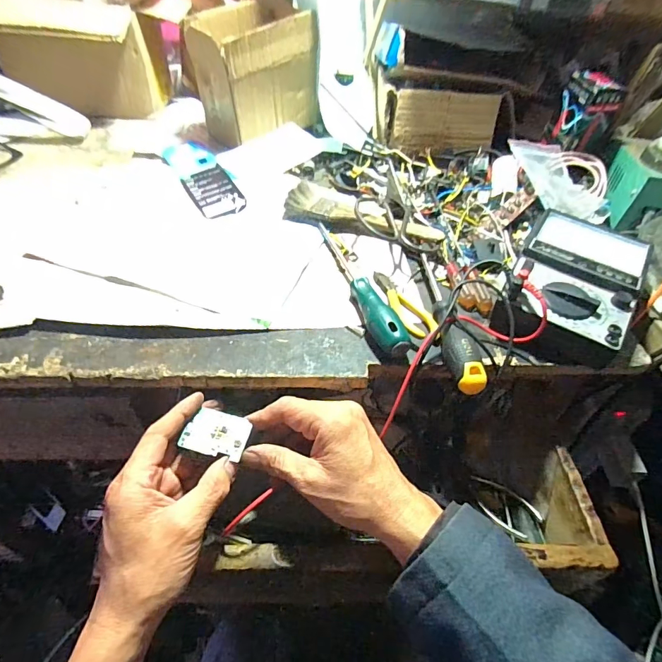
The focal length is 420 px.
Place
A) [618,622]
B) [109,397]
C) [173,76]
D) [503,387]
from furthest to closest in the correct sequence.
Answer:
[173,76] > [618,622] > [503,387] > [109,397]

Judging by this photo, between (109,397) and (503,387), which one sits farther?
(503,387)

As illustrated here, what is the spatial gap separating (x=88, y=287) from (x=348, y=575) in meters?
0.435

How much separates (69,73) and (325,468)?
73.6 centimetres

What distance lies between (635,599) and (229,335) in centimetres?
61.9

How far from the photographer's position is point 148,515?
0.928ft

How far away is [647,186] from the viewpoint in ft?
1.588

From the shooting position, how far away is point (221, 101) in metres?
0.555

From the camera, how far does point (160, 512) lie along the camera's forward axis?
28.7cm

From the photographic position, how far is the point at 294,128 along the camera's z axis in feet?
2.020

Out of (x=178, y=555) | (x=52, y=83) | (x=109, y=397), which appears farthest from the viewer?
(x=52, y=83)

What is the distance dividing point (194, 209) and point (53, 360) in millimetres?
239

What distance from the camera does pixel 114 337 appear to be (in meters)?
0.373

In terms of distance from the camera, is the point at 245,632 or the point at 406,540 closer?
the point at 406,540

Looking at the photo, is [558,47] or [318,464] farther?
[558,47]

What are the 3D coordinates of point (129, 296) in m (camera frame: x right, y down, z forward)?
(-0.193, -0.033, 0.401)

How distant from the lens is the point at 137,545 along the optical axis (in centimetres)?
27.4

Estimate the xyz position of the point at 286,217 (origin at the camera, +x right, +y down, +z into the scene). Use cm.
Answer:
(-5.3, -13.7, 50.7)

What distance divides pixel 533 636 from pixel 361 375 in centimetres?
20.7

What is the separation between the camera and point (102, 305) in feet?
1.292

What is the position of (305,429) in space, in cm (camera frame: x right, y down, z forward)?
(-1.9, 7.5, 31.8)

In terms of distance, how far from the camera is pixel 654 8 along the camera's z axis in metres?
0.521

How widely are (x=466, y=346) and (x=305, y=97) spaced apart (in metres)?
0.462
